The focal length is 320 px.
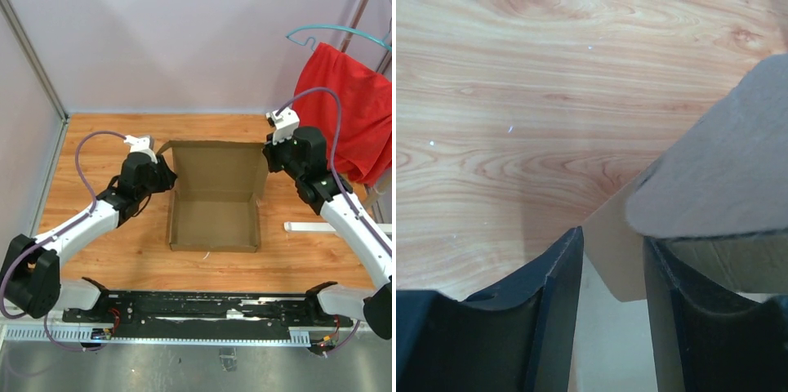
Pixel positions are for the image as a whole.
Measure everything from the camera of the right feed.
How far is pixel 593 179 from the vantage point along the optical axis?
31.0 cm

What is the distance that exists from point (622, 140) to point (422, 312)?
1.005 feet

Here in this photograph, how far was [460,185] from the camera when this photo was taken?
268mm

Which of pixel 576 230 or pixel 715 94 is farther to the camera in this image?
pixel 715 94

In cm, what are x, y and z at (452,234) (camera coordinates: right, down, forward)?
(-11.1, 3.0, 26.0)

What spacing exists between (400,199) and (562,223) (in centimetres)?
12.9

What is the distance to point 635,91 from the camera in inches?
13.54

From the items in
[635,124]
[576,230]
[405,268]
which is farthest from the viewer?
[635,124]

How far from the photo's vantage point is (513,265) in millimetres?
272

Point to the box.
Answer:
(756,156)

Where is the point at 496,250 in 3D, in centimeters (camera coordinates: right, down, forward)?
(-7.9, 4.5, 27.0)

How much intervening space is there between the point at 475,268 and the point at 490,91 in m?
0.154

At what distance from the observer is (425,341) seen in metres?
0.035

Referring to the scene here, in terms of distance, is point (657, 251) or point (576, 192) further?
point (576, 192)

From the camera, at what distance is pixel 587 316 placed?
0.285m

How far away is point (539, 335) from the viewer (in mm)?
69

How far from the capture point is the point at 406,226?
25.0cm

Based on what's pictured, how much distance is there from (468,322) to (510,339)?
1.2 cm
